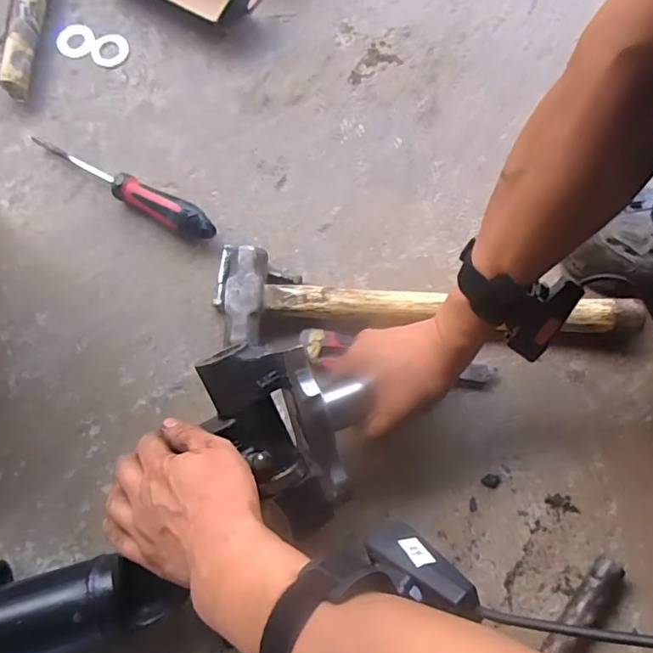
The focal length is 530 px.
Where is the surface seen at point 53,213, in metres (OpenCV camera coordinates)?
(-0.289, -0.118, 0.585)

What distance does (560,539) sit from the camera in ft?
1.542

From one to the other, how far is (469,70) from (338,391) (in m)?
0.409

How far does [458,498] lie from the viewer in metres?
0.486

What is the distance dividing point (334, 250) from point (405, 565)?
351 mm

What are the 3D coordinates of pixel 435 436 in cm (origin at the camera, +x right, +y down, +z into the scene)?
(10.5, 10.6, 50.3)

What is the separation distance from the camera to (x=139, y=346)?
0.539 meters

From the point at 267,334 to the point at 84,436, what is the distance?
0.203 metres

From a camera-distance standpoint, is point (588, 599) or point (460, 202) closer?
point (588, 599)

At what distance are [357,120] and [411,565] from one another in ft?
1.573

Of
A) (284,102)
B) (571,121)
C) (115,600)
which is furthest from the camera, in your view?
(284,102)

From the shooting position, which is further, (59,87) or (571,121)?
(59,87)

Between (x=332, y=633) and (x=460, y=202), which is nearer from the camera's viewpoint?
(x=332, y=633)

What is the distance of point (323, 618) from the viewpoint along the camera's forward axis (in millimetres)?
232

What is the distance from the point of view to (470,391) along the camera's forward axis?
50.9 cm

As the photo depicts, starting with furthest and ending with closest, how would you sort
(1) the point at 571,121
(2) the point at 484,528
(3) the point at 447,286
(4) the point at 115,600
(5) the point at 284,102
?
(5) the point at 284,102, (3) the point at 447,286, (2) the point at 484,528, (4) the point at 115,600, (1) the point at 571,121

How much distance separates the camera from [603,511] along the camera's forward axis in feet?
1.552

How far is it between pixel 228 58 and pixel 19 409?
0.434 m

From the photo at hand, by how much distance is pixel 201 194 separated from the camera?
58.2cm

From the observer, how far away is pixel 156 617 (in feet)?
1.380

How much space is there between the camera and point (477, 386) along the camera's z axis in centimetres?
50.9

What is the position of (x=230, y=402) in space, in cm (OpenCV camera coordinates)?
(-7.3, 5.8, 40.4)

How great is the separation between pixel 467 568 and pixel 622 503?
15.7cm
